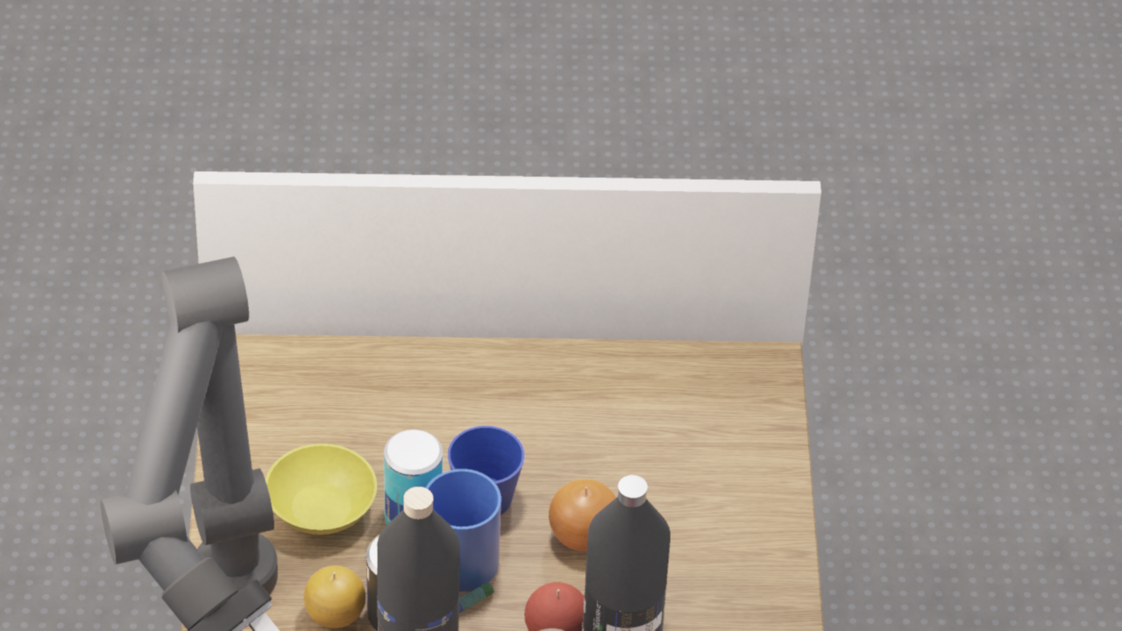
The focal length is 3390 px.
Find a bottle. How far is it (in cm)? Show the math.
Location: (418, 569)
Opposite edges: (377, 559), (459, 559)
Span in the image = 459 − 377 = 82 px
Physical span ≈ 8.6 cm
Depth = focal length × physical span ÷ span in the image = 3390 × 8.6 ÷ 82 = 355.5 cm
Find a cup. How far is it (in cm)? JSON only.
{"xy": [490, 457], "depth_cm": 392.4}
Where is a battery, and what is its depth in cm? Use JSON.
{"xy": [475, 596], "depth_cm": 381.1}
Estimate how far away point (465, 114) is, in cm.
568.9
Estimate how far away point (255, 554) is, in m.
3.786
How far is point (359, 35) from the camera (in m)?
5.814
